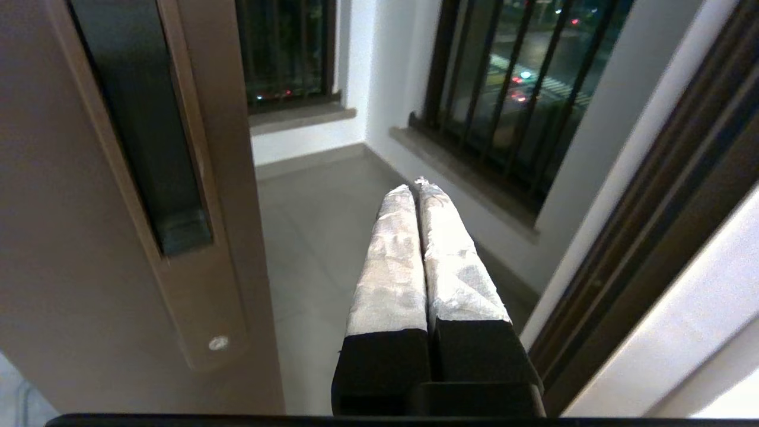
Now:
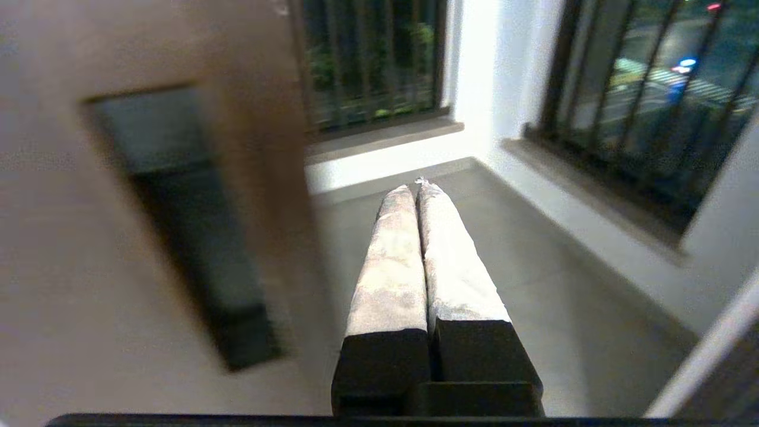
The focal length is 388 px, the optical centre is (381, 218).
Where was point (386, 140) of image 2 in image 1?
[275, 124]
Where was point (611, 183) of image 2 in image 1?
[482, 170]
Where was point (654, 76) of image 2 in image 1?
[516, 76]
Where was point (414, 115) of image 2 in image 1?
[304, 99]
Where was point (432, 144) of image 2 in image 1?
[323, 130]
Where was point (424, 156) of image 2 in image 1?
[316, 142]
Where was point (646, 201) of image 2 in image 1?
[509, 186]
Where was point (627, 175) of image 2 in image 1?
[495, 164]
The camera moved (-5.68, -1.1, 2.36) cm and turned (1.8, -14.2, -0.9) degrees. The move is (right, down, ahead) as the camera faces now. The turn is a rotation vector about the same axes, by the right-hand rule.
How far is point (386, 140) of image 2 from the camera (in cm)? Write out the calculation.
Same point in image 1: (275, 124)
Lens distortion: small
Without the rotation = (275, 124) rotated by (-1.8, 14.2, 0.9) degrees = (375, 139)
Shift in x = 375 - 386 = -11 px
Pixels from centre = 375 - 381 = -6 px
Depth = (focal length · move right - pixels from centre · move ahead) / shift = (388 · (-5.68) - (-6) · 2.36) / (-11) = (-2203.84 - (-14.16)) / (-11) = -2189.68 / (-11) = 199.1 cm
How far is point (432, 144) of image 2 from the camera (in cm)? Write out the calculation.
Same point in image 1: (323, 130)
Lens distortion: small
Without the rotation = (323, 130) rotated by (-1.8, 14.2, 0.9) degrees = (421, 143)
Shift in x = 421 - 432 = -11 px
Pixels from centre = 421 - 381 = 40 px
Depth = (focal length · move right - pixels from centre · move ahead) / shift = (388 · (-5.68) - 40 · 2.36) / (-11) = (-2203.84 - 94.4) / (-11) = -2298.24 / (-11) = 208.9 cm
